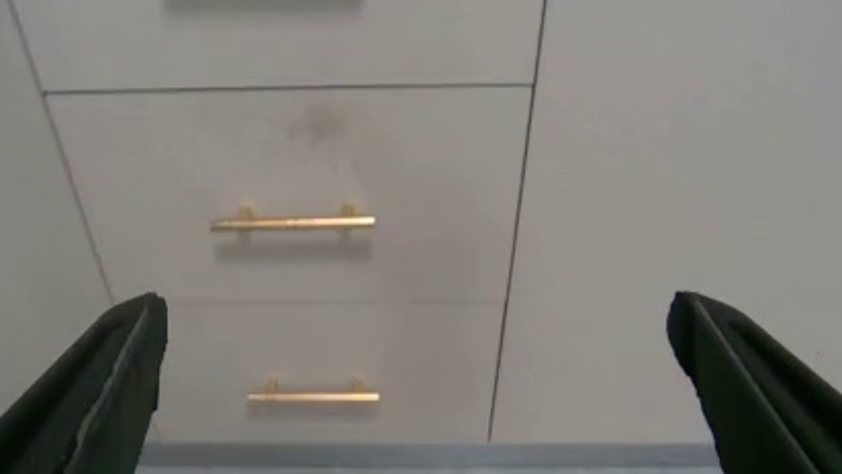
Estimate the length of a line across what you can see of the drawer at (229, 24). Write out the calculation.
True span ≈ 41.4 cm
Opposite edges: (23, 24), (538, 24)
Span in pixels = 538 - 23 = 515 px
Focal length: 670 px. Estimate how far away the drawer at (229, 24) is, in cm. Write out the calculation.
Depth = focal length * true span / span in pixels = 670 * 41.4 / 515 = 53.9 cm
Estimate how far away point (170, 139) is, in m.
0.604
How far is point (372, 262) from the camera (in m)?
0.703
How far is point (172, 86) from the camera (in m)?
0.571
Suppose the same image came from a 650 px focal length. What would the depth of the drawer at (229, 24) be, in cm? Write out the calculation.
Depth = focal length * true span / span in pixels = 650 * 41.4 / 515 = 52.3 cm
